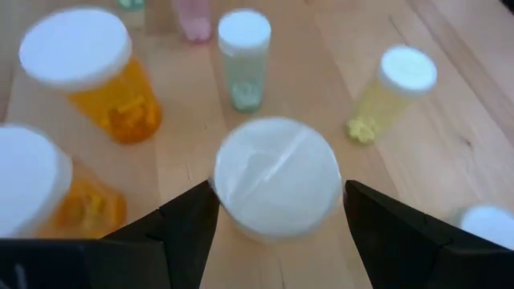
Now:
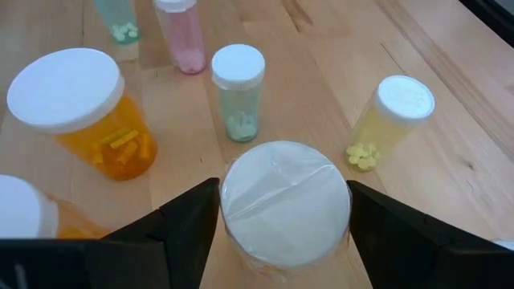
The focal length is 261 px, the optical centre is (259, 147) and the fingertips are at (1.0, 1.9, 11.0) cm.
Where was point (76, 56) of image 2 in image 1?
[85, 16]
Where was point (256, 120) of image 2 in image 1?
[260, 90]
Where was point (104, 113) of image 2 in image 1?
[112, 75]
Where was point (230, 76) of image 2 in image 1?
[236, 41]
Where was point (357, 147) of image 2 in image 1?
[358, 120]
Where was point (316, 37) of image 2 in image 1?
[323, 9]
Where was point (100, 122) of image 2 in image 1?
[108, 84]
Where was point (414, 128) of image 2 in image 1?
[415, 100]
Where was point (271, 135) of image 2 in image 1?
[274, 106]
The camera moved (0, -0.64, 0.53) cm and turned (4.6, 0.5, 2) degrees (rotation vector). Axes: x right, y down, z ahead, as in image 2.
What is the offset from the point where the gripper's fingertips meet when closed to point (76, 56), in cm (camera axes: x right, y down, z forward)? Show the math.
In image 1: (85, 16)
Lens distortion: small
With the camera's turn undone = (85, 16) rotated by (-4.6, -0.5, -2) degrees = (84, 47)
Shift in y = 47 - 56 = -9 px, too small to triangulate
Estimated depth ≈ 12.5 cm
Right of the camera = (x - centre x) * depth / focal length = (76 - 259) * 12.5 / 261 = -8.8 cm
Down from the camera = (y - centre y) * depth / focal length = (56 - 147) * 12.5 / 261 = -4.4 cm
From the fingertips = (right, down, depth) - fingertips = (-8.8, -4.4, 12.5) - (1.0, 1.9, 11.0) = (-9.8, -6.3, 1.5) cm
Between the fingers? no
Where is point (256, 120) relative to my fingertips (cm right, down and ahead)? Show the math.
In image 1: (260, 90)
Lens distortion: small
With the camera's turn undone = (260, 90) rotated by (-4.6, -0.5, -2) degrees = (256, 112)
Shift in y = 112 - 120 = -8 px, too small to triangulate
Estimated depth ≈ 17.0 cm
Right of the camera = (x - centre x) * depth / focal length = (256 - 259) * 17.0 / 261 = -0.2 cm
Down from the camera = (y - centre y) * depth / focal length = (120 - 147) * 17.0 / 261 = -1.8 cm
From the fingertips = (right, down, depth) - fingertips = (-0.2, -1.8, 17.0) - (1.0, 1.9, 11.0) = (-1.2, -3.7, 6.0) cm
Between the fingers? no
